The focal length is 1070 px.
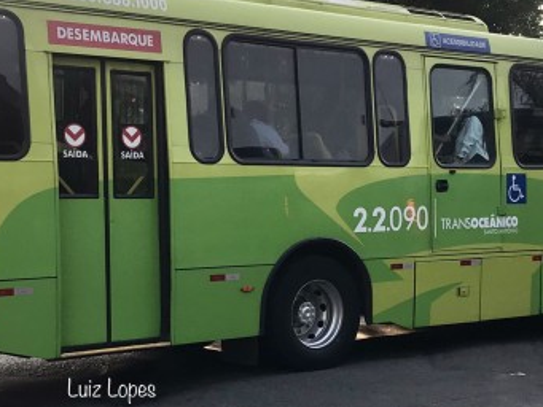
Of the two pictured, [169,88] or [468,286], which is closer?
[169,88]

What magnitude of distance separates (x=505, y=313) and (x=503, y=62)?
2.61 meters

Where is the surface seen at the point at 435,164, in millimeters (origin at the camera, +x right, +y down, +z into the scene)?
(1600, -380, 10440)

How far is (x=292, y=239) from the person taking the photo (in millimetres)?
9267

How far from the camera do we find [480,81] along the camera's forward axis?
1092 centimetres

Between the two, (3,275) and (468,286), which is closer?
(3,275)

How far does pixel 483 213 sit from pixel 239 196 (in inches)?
120

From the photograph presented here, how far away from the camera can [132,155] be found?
8.37 meters

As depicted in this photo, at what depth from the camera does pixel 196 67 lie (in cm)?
879

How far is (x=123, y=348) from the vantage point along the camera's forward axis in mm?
8324

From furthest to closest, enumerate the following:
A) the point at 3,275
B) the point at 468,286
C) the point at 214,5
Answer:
1. the point at 468,286
2. the point at 214,5
3. the point at 3,275

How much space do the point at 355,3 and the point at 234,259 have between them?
3.06 metres

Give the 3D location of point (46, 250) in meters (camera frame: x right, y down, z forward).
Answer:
(-1.62, 0.34, 7.74)

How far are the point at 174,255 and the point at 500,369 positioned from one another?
10.8ft

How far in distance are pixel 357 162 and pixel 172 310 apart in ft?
7.99

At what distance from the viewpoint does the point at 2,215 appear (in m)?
7.57

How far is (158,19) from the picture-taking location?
8534mm

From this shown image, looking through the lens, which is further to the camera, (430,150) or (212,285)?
(430,150)

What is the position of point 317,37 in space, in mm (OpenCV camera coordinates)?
(413, -1486, 9608)

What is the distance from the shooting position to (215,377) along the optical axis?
9.34 metres

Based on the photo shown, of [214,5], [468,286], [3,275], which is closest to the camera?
[3,275]

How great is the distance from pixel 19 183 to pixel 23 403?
1.79 metres

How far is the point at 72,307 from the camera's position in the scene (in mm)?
7934
